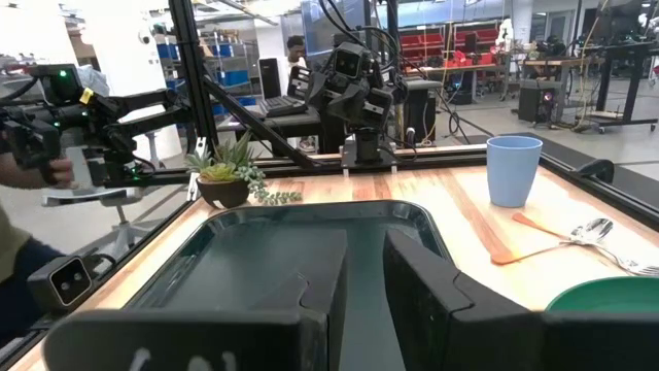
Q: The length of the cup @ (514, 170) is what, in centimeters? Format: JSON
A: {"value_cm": 11.7}
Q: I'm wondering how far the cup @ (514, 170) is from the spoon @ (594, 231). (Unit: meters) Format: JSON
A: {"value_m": 0.132}
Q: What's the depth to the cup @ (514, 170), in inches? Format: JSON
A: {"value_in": 20.3}
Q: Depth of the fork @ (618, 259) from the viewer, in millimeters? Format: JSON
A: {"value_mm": 390}
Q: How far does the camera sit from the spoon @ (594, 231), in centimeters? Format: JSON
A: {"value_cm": 42.9}
